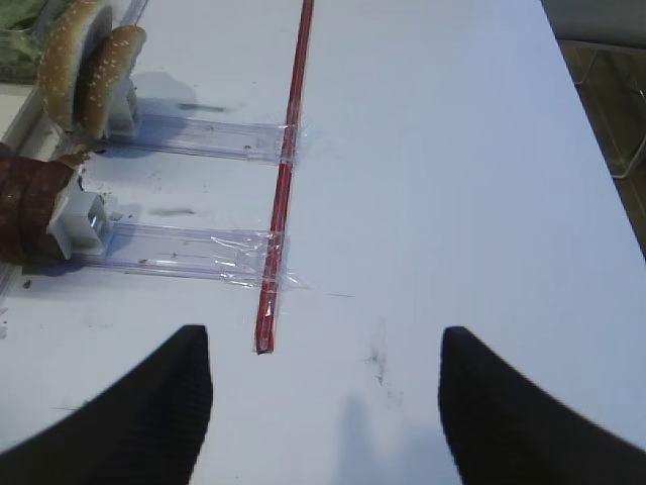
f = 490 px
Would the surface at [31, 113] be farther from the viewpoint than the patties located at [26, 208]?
yes
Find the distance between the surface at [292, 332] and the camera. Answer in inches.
about 11.9 in
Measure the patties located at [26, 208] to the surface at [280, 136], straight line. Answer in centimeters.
about 19.1 cm
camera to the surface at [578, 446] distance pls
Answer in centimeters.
about 7.0 cm
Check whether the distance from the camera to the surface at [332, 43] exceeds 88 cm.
no
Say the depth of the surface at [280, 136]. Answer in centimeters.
about 40.2 cm
